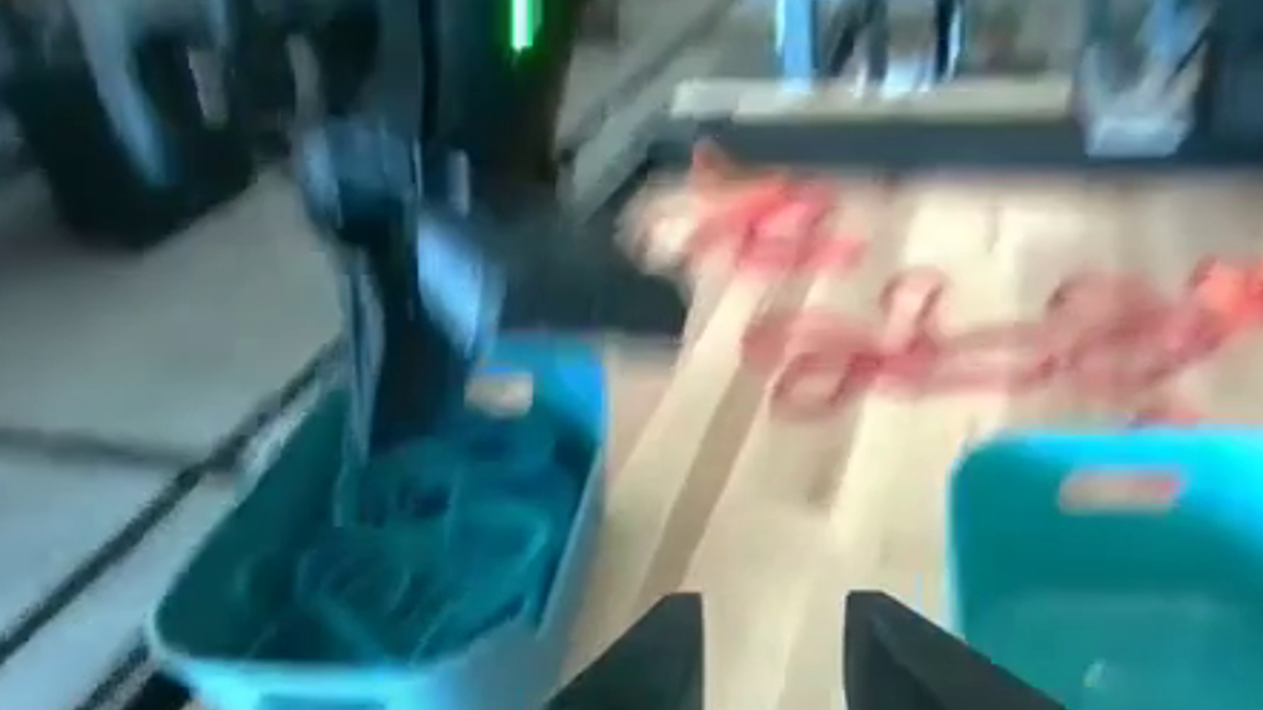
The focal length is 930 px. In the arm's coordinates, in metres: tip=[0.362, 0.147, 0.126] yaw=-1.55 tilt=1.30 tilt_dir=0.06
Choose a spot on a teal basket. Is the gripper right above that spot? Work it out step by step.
Teal basket: at (1147, 542)
Spot straight below the gripper: below the picture
Error right in the picture ≈ 0.111 m
Error up in the picture ≈ 0.141 m
Picture right, in the arm's axes = (cos(yaw), sin(yaw)) = (cos(-1.55), sin(-1.55)) = (0.021, -1.000)
Picture up, in the arm's axes = (-sin(yaw), cos(yaw)) = (1.000, 0.021)
Move = error right * picture right + error up * picture up = 0.111 * (0.021, -1.000) + 0.141 * (1.000, 0.021) = (0.143, -0.108) m
Goal = tip + move = (0.362, 0.147) + (0.143, -0.108) = (0.505, 0.039) m
Distance to move = sqrt(0.143^2 + (-0.108)^2) = 0.179 m
Lined up (within 0.02 m)? 0.179 >= 0.02, so no
